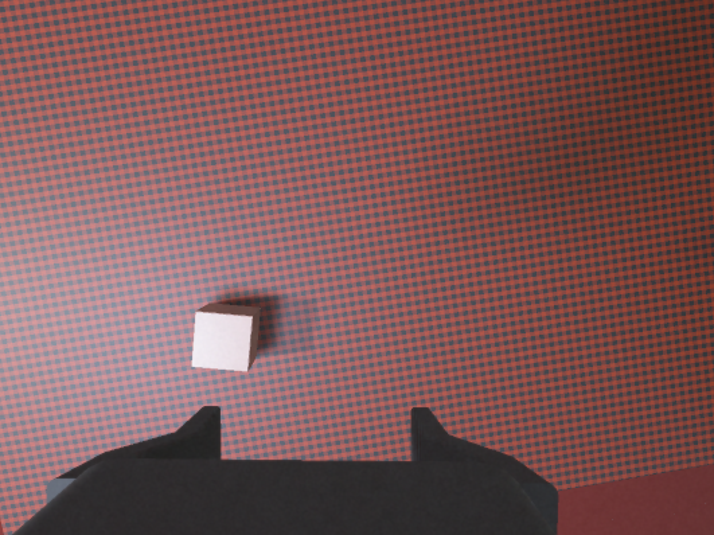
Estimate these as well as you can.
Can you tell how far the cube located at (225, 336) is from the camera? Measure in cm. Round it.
Approximately 37 cm.

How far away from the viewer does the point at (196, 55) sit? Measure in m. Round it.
Its depth is about 0.40 m.

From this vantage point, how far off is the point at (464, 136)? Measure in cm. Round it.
The camera is 42 cm from the point at (464, 136).

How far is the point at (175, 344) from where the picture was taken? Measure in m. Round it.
Its depth is about 0.41 m.

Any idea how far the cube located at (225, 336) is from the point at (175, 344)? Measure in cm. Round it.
Best guess: 8 cm.

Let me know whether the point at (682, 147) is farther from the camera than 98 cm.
no

